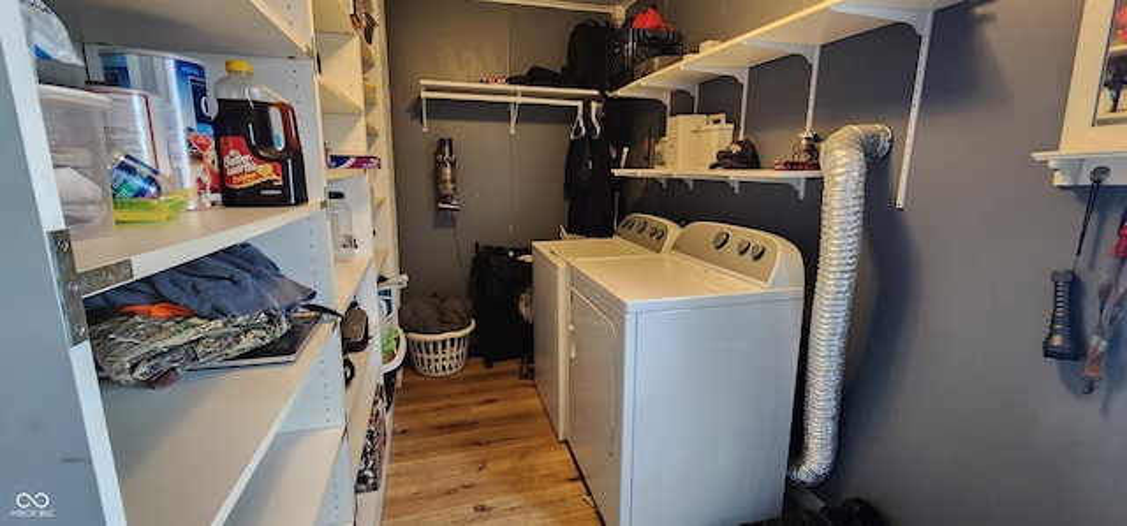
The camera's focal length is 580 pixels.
How far would I have to move to get from the spot at (0, 157) to the spot at (136, 131) in a straight line (inches)?
=> 15.7 inches
Which is the more distant of the black hanging garment seen at (589, 180) and the spot at (0, 157)?
=> the black hanging garment seen at (589, 180)
Is the plastic bottle seen at (256, 141) nearer the camera than the clear plastic storage bin, or is it the reverse?
=> the clear plastic storage bin
How far back from the lens is the silver metal canister seen at (176, 113) (inches)?
=> 38.3 inches
how much farther is the spot at (427, 208) compared to the spot at (136, 131)
I need it in inches.
=> 95.3 inches
Find the distance between the spot at (1119, 407) and the camera. I need it in inches.
=> 45.2 inches
Compute the norm of the vector from the black hanging garment seen at (589, 180) to the clear plastic storage bin seen at (80, 159). I need it in inches.
=> 102.7 inches
Based on this photo, what's the distance between the plastic bottle seen at (256, 141) and the silver metal canister seen at (176, 113) (inches)?
=> 5.2 inches
